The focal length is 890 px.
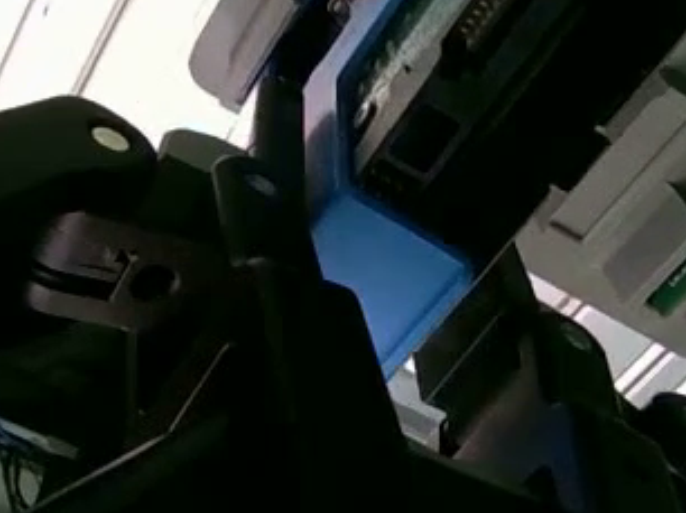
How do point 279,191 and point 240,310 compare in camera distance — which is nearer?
point 240,310

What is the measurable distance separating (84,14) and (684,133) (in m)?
0.178

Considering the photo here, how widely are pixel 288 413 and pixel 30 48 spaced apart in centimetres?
21.5

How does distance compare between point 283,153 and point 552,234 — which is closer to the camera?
point 283,153

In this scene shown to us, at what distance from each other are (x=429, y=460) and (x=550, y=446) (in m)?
0.019

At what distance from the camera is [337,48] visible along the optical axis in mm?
153

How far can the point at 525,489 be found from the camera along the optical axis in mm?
93

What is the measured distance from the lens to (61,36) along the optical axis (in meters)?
0.256

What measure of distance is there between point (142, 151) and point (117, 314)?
0.067 ft

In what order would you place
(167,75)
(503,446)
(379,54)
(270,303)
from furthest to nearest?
(167,75) → (379,54) → (503,446) → (270,303)

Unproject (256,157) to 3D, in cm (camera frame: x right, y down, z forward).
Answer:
(-1.2, -1.4, 12.1)

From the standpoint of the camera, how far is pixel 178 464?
0.076 m

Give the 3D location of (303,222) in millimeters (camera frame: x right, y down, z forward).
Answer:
(-5, -4, 110)

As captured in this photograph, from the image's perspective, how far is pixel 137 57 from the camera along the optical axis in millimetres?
260

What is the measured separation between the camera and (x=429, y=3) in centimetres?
12.2

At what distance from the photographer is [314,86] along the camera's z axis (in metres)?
0.151

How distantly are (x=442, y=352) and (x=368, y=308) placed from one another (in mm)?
22

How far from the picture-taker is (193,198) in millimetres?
114

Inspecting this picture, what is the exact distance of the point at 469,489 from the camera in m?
0.086

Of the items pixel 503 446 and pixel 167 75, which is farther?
pixel 167 75

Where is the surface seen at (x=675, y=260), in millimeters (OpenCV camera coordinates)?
(99, 1, 269)

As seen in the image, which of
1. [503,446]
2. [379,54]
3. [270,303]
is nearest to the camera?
[270,303]
